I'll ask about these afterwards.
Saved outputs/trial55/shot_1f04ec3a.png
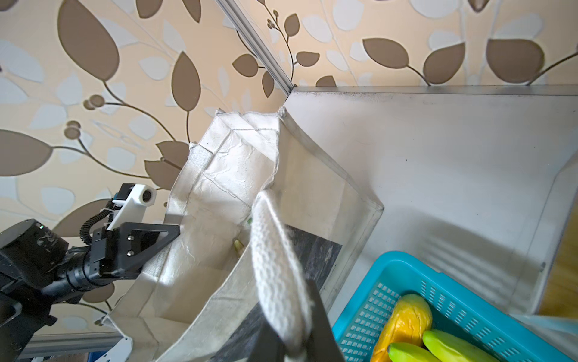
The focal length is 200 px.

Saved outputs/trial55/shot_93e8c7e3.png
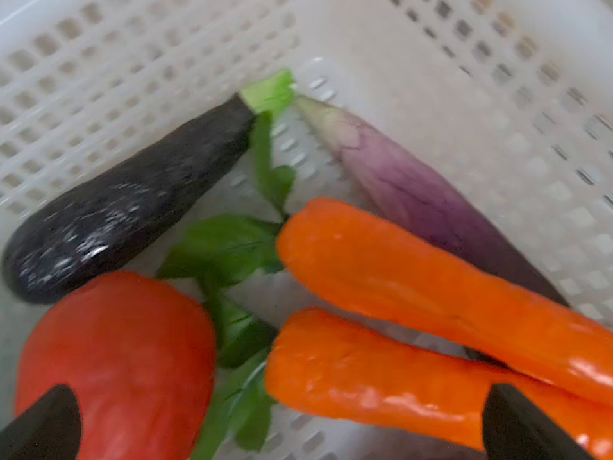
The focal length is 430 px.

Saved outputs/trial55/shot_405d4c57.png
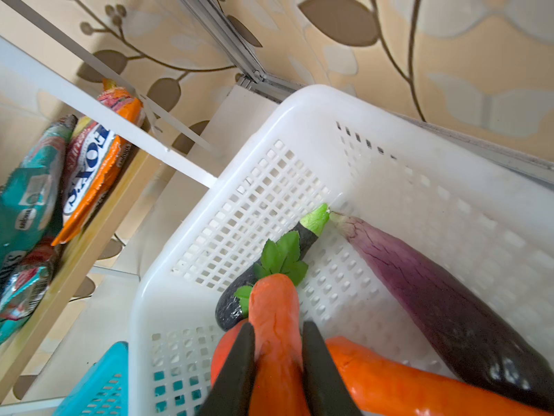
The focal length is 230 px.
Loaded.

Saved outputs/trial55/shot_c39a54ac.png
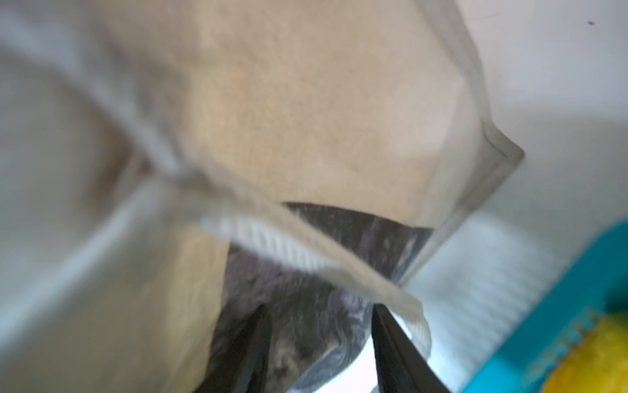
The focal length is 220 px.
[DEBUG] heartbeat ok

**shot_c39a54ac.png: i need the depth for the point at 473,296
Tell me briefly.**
Roughly 209 millimeters from the viewpoint.

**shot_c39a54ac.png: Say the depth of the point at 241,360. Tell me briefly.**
That's 64 millimeters.

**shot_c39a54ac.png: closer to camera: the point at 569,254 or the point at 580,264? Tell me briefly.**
The point at 580,264 is closer.

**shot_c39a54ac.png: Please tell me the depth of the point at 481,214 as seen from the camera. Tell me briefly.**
Estimated at 222 millimeters.

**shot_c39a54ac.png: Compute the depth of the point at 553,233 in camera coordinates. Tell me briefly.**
The depth is 187 millimeters.

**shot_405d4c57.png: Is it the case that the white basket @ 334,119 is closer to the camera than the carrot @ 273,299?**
no

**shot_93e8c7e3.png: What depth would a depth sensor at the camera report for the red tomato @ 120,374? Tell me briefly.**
That's 149 millimeters.

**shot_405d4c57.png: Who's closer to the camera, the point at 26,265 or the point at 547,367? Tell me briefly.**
The point at 547,367 is nearer.

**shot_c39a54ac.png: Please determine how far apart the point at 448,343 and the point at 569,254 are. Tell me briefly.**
Looks like 123 millimeters.

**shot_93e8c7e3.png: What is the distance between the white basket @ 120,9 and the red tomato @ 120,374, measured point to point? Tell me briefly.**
About 124 millimeters apart.

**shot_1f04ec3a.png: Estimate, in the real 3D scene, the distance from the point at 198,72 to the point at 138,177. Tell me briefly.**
Roughly 344 millimeters in a straight line.

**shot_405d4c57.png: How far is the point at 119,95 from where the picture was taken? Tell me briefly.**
It's about 245 millimeters away.

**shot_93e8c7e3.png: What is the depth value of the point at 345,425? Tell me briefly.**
Maybe 205 millimeters.

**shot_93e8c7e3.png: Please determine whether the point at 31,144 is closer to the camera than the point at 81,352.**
no

